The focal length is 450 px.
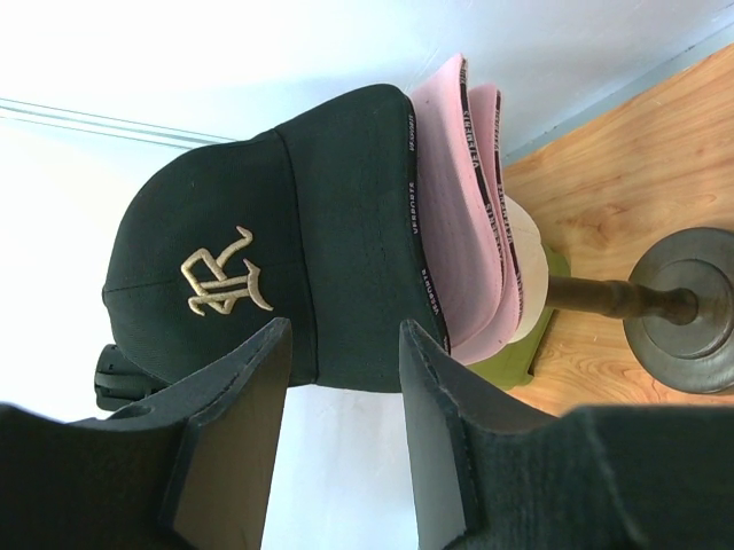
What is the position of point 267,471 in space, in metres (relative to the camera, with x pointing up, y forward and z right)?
(-0.051, 0.114, -0.025)

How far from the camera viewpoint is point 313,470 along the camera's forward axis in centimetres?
93.6

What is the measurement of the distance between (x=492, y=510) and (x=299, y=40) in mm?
600

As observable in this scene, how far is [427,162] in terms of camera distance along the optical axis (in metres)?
0.194

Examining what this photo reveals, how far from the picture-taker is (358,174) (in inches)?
7.69

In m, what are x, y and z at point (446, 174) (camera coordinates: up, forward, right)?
(0.040, 0.185, 0.034)

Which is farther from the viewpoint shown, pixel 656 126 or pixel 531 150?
pixel 531 150

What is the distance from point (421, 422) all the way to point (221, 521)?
0.145 ft

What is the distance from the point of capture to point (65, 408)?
829 mm

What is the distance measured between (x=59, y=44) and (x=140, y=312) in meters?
0.604

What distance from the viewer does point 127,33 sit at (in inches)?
22.89

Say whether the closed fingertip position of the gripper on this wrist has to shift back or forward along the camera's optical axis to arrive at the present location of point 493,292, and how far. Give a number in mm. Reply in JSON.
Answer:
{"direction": "forward", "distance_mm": 43}

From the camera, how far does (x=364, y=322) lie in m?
0.213

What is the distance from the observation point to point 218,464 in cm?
7.6

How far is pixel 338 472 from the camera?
37.37 inches

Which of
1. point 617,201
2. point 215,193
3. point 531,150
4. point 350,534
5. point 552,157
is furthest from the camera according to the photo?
point 350,534

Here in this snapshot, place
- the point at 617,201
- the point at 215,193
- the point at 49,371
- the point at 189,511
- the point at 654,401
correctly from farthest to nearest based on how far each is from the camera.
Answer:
the point at 49,371, the point at 617,201, the point at 654,401, the point at 215,193, the point at 189,511

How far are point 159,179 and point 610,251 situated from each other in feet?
1.671

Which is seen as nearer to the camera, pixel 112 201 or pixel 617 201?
pixel 617 201

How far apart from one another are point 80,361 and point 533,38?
0.917 meters

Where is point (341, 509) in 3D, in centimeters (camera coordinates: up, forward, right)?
(-50.7, 94.6, -4.8)

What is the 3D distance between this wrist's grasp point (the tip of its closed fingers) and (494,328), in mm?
92

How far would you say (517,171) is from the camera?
2.548ft

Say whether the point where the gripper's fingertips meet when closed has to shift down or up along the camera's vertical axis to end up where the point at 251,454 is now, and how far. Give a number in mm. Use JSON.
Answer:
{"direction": "down", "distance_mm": 21}

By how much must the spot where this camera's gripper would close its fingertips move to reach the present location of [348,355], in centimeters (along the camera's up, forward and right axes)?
(-2.5, 9.0, -0.2)

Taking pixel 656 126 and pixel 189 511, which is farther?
pixel 656 126

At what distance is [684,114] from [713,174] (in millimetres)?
83
